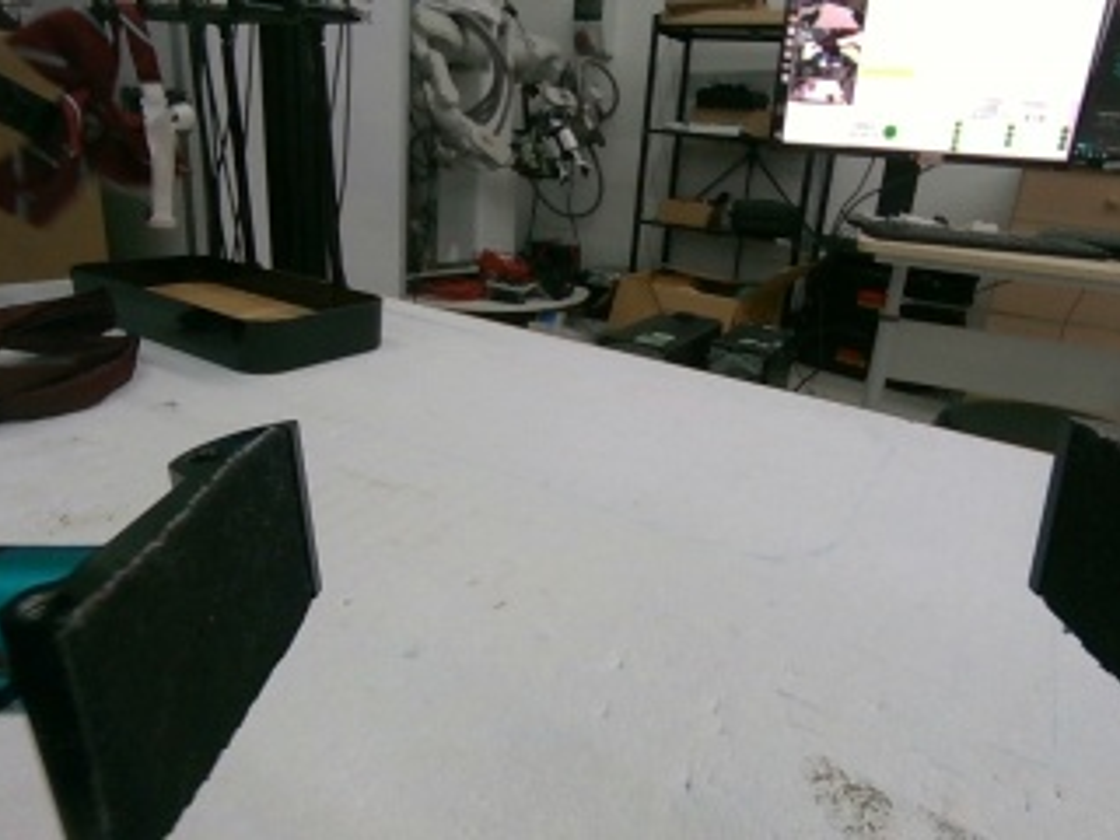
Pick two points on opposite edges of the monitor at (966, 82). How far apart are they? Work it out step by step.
True size ≈ 58.2 cm
Endpoints: (782, 82), (1086, 82)
Size in the image = 1086 − 782 = 304 px
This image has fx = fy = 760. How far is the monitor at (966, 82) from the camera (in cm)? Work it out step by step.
Distance from the camera = focal length × true size / size in the image = 760 × 58.2 / 304 = 145.5 cm
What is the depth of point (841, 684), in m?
0.21
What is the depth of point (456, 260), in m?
3.12
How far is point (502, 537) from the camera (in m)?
0.27
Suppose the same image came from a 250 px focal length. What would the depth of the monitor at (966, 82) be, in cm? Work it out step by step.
Distance from the camera = focal length × true size / size in the image = 250 × 58.2 / 304 = 47.9 cm
